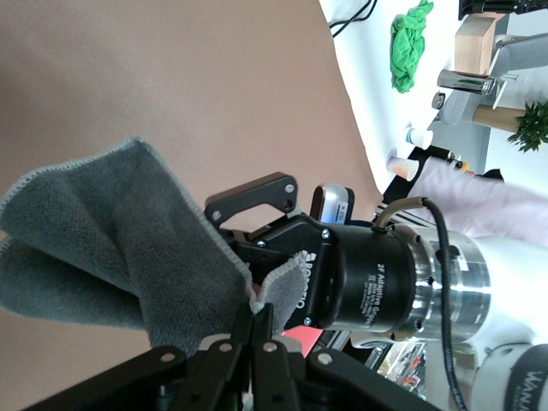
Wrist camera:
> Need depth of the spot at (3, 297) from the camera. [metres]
0.172 metres
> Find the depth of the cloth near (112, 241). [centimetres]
17.6 centimetres
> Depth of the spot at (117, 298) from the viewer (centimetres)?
18.4 centimetres
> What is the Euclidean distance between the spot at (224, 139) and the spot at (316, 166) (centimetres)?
30.4 centimetres
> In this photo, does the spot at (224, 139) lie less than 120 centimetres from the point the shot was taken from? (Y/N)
Y
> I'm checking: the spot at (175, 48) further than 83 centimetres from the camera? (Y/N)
N
